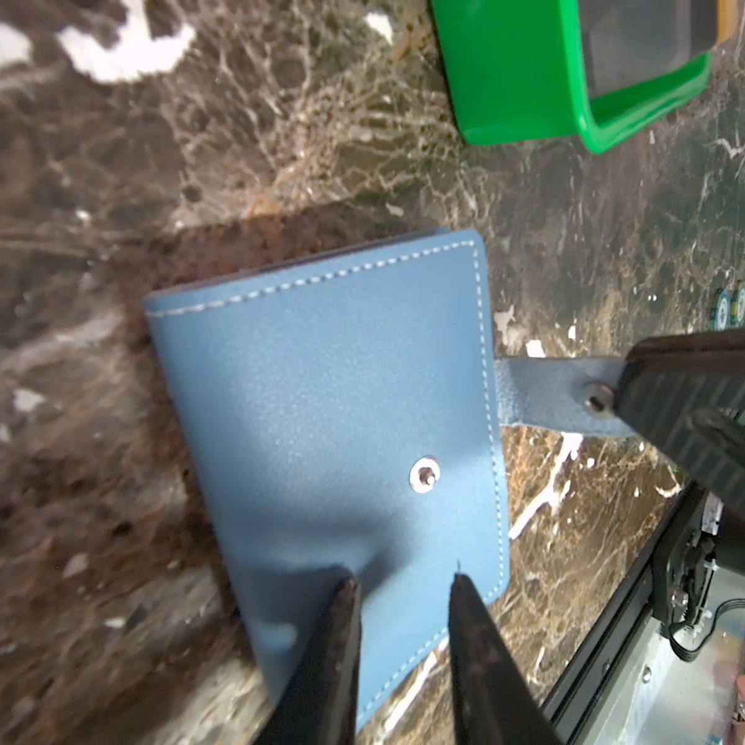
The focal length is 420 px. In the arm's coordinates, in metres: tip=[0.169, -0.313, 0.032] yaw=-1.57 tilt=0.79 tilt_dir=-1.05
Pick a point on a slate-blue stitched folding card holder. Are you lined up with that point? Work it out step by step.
Slate-blue stitched folding card holder: pixel (333, 398)
Where the gripper would land if lowered straight down: (380, 589)
Offset right in the picture ≈ -0.013 m
Offset up in the picture ≈ 0.044 m
Picture right, in the arm's axes = (cos(yaw), sin(yaw)) = (cos(-1.57), sin(-1.57)) = (0.001, -1.000)
Picture up, in the arm's axes = (-sin(yaw), cos(yaw)) = (1.000, 0.001)
Move = offset right × picture right + offset up × picture up = -0.013 × (0.001, -1.000) + 0.044 × (1.000, 0.001) = (0.044, 0.013) m
New position = tip + move = (0.169, -0.313) + (0.044, 0.013) = (0.213, -0.300) m
Length of the move = √(0.044² + 0.013²) = 0.046 m
Lined up (within 0.02 m)? 0.046 ≥ 0.02, so no
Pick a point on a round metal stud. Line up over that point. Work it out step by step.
Round metal stud: pixel (423, 476)
Where the gripper would land if lowered straight down: (380, 589)
Offset right in the picture ≈ 0.011 m
Offset up in the picture ≈ 0.023 m
Picture right, in the arm's axes = (cos(yaw), sin(yaw)) = (cos(-1.57), sin(-1.57)) = (0.001, -1.000)
Picture up, in the arm's axes = (-sin(yaw), cos(yaw)) = (1.000, 0.001)
Move = offset right × picture right + offset up × picture up = 0.011 × (0.001, -1.000) + 0.023 × (1.000, 0.001) = (0.023, -0.011) m
New position = tip + move = (0.169, -0.313) + (0.023, -0.011) = (0.192, -0.324) m
Length of the move = √(0.023² + (-0.011)²) = 0.025 m
Lined up already (within 0.02 m)? 0.025 ≥ 0.02, so no
